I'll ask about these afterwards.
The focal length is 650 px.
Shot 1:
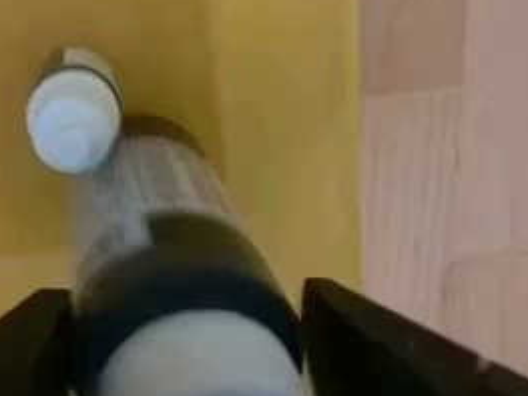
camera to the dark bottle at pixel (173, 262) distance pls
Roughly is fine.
9 cm

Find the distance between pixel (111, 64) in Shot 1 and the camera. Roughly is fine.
15 cm

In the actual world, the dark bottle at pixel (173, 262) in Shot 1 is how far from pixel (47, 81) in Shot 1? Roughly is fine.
5 cm

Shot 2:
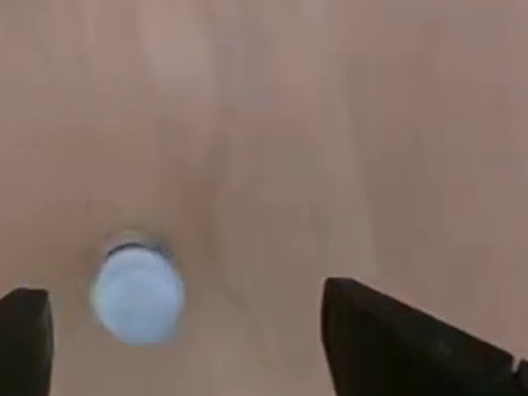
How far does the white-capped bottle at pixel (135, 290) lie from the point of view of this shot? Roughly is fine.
12 cm

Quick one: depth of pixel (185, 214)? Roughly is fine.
16 cm

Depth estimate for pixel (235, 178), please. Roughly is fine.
16 cm

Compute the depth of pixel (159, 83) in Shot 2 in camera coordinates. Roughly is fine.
15 cm

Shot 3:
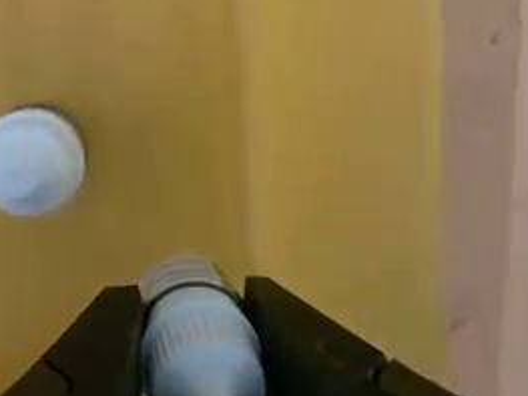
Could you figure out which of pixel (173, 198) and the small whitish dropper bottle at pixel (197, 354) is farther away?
pixel (173, 198)

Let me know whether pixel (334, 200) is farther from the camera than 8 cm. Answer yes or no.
yes

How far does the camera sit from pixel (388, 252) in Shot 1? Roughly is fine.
18 cm

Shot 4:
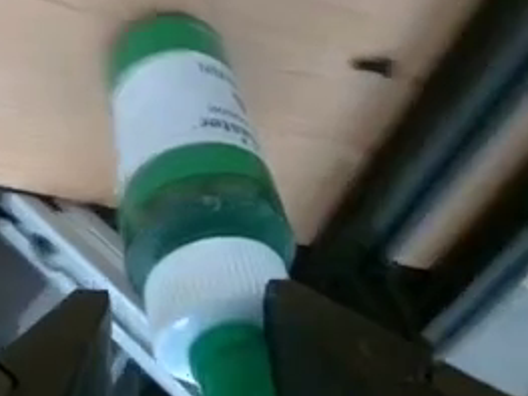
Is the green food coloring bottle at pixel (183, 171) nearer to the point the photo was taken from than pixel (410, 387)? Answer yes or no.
no

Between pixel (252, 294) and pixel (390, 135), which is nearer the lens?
pixel (252, 294)

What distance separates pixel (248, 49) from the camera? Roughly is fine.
18 cm

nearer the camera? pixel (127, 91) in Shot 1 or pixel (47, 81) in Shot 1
pixel (47, 81) in Shot 1

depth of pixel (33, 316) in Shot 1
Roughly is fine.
8 cm

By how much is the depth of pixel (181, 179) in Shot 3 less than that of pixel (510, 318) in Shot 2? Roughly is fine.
4 cm

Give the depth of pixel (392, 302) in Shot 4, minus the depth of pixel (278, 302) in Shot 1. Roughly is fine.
15 cm

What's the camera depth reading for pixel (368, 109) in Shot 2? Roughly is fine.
16 cm

